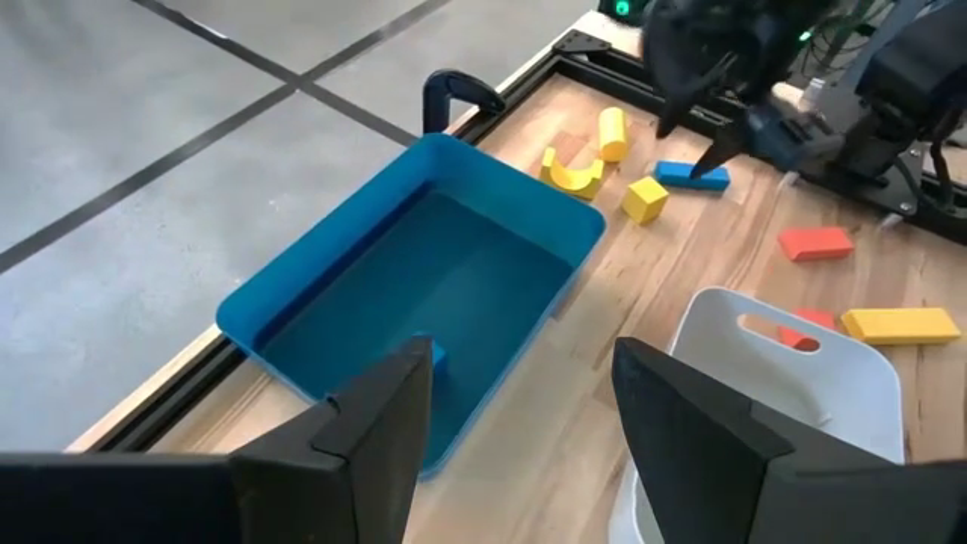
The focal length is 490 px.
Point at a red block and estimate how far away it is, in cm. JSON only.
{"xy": [810, 244], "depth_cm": 47.4}
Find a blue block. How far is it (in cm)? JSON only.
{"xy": [670, 171], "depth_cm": 52.2}
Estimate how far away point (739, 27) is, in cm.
33.6
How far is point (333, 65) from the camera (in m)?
2.060
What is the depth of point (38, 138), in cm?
166.0
